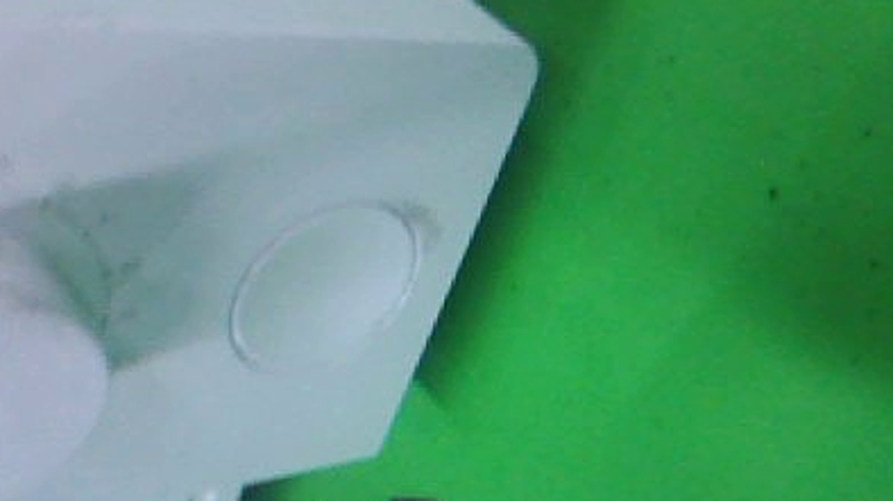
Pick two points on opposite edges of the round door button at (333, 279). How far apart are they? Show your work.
Real size ~ 3.4 cm
Endpoints: (249, 364), (398, 215)
Size in the image = sqrt((398 - 249)**2 + (364 - 215)**2) = 211 px
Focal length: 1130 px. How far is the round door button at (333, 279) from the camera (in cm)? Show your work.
Distance = focal length * real size / size in the image = 1130 * 3.4 / 211 = 18.2 cm
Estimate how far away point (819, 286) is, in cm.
15.9
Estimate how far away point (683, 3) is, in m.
0.175
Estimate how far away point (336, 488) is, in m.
0.254
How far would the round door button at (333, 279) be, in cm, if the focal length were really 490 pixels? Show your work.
Distance = focal length * real size / size in the image = 490 * 3.4 / 211 = 7.9 cm
